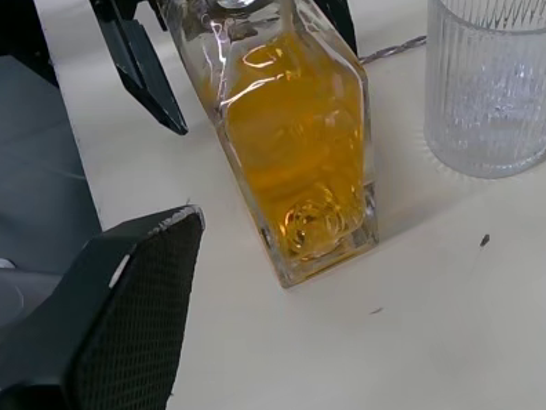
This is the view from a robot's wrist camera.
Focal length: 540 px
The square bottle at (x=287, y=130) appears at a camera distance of 18.5 centimeters.
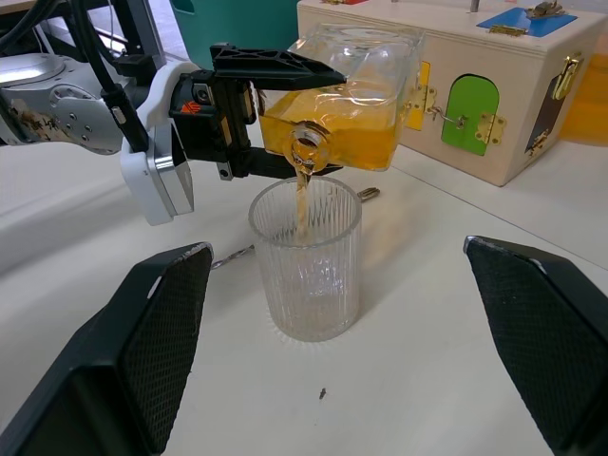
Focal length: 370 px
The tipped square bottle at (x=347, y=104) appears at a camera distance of 21.5 centimeters.
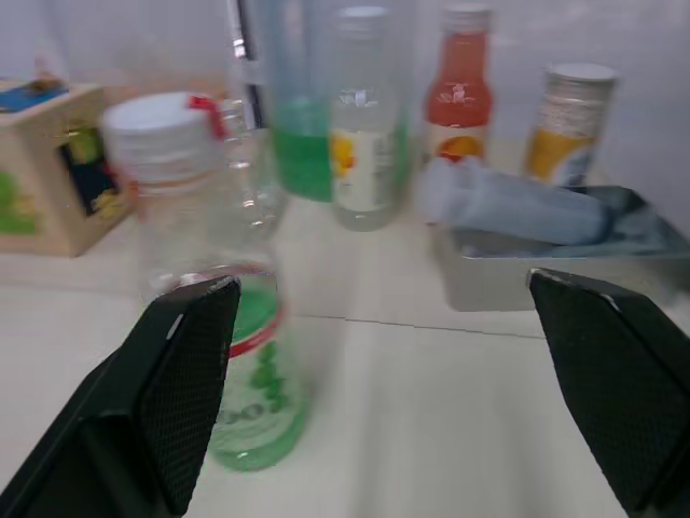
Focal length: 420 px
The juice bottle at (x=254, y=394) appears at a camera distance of 19.7 centimeters.
